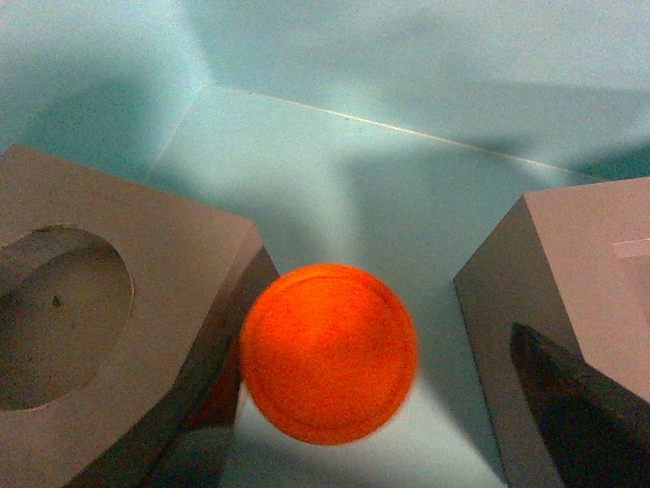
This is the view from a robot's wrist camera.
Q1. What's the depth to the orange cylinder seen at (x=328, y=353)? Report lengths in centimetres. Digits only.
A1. 10

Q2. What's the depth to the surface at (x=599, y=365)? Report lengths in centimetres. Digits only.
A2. 10

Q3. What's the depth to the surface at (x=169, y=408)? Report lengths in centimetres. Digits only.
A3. 7

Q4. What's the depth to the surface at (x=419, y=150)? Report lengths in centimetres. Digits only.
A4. 23

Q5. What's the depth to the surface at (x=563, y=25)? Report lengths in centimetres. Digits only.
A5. 16

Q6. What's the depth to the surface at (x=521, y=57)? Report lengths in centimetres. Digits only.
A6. 18

